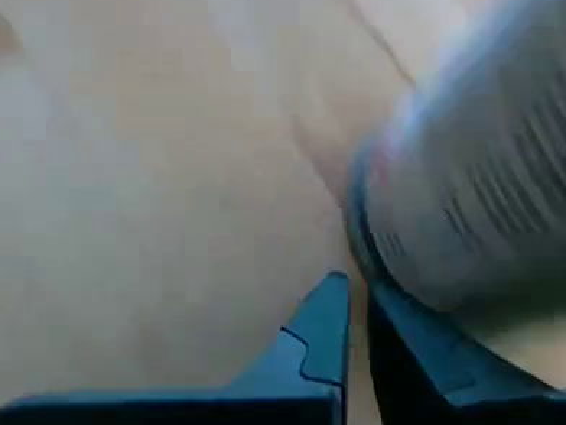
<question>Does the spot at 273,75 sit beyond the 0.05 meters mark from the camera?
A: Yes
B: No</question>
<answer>A</answer>
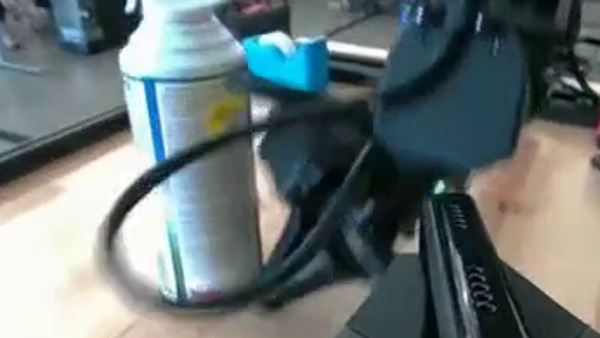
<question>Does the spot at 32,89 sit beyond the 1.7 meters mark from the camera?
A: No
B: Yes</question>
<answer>B</answer>
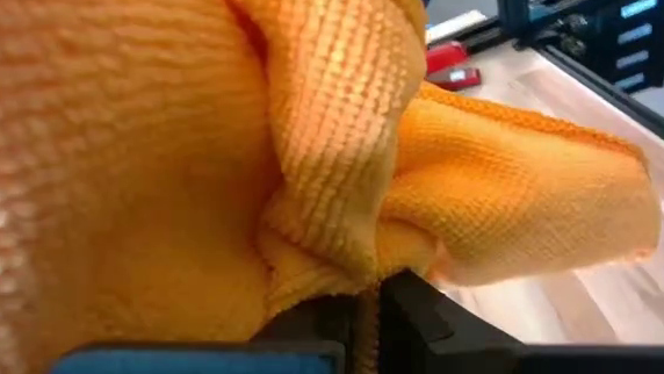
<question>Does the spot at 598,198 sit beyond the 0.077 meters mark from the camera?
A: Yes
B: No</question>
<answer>A</answer>
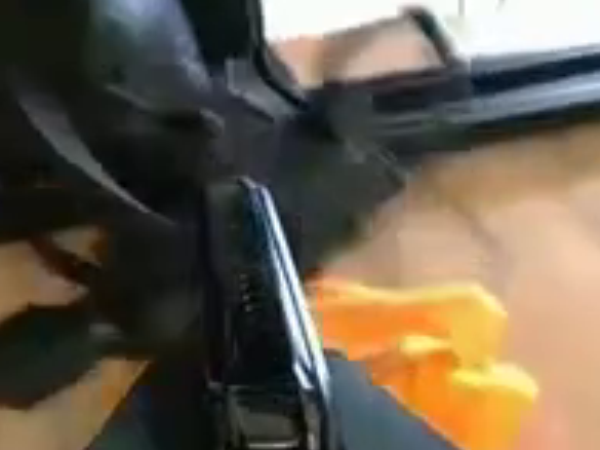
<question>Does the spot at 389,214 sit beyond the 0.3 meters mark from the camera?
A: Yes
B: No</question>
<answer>A</answer>
